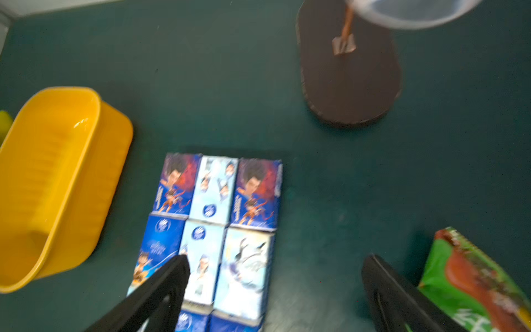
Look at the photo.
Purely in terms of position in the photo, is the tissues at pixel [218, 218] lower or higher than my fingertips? higher
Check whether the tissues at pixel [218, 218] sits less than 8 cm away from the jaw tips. no
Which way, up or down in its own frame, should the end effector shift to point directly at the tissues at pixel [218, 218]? down
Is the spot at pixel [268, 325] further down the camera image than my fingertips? yes
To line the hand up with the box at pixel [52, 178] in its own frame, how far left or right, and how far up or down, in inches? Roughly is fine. left: 14 in, down: 3 in
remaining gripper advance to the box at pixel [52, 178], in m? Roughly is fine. 0.20 m
